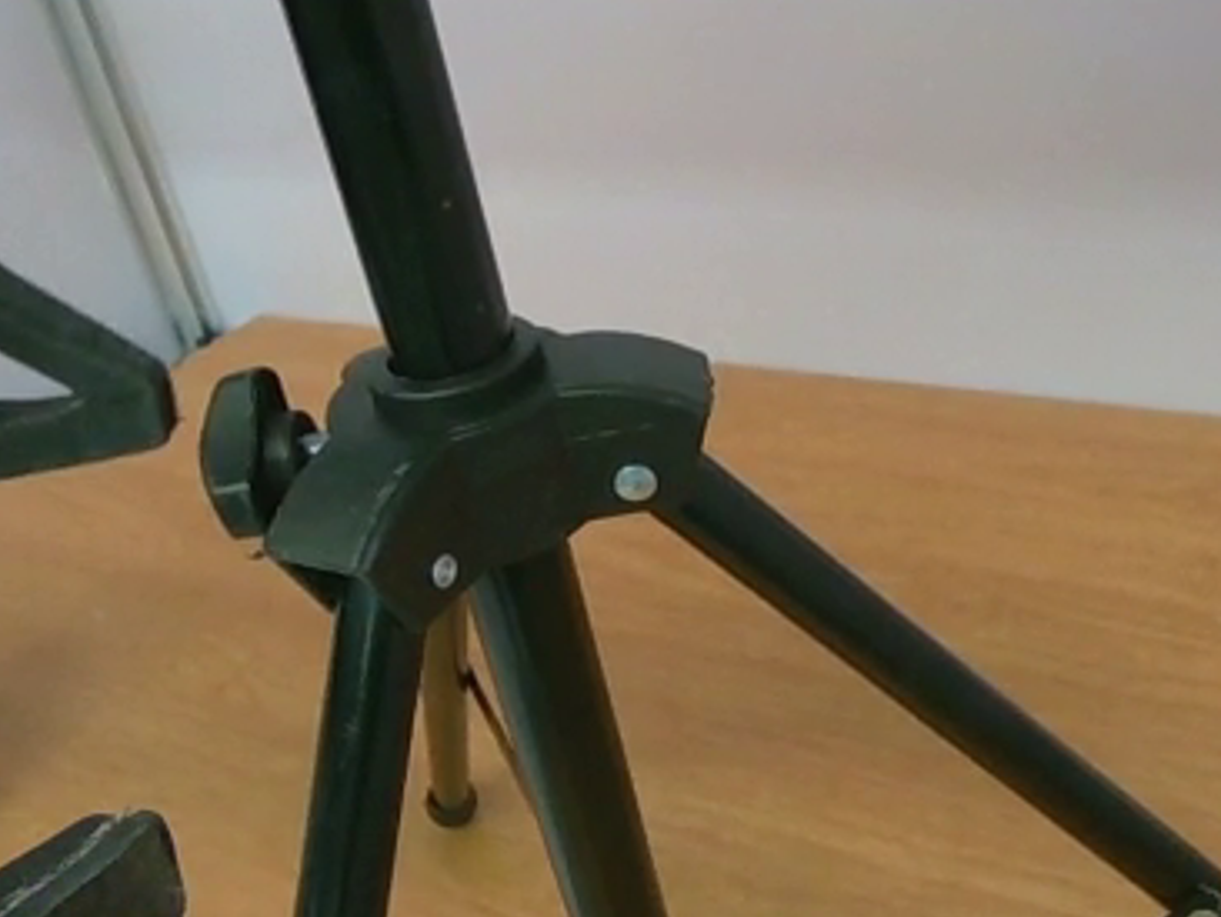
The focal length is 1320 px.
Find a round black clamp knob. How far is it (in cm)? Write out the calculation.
Pixel: (255, 438)
Opposite edges: (205, 425), (291, 475)
Size in pixels = √((291 - 205)² + (475 - 425)²) = 99 px
Physical size ≈ 1.5 cm
Distance from the camera = focal length × physical size / size in pixels = 1320 × 1.5 / 99 = 20.0 cm
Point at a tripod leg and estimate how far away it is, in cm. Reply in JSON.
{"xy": [528, 605], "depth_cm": 19.5}
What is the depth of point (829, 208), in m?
0.69
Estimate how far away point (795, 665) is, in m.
0.53
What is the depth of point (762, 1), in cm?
64.8
